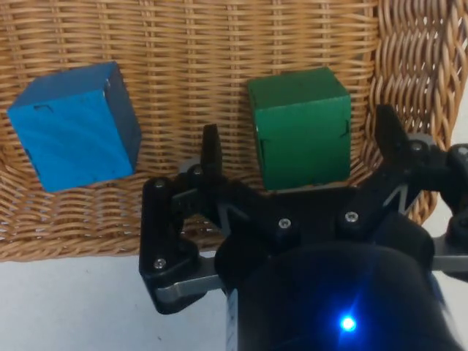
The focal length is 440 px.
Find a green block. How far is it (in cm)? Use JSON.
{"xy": [300, 124], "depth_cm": 23.7}
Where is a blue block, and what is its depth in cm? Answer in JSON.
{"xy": [72, 124], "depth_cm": 22.3}
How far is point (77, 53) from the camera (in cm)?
26.0
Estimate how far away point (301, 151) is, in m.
0.245
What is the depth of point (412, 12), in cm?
24.7
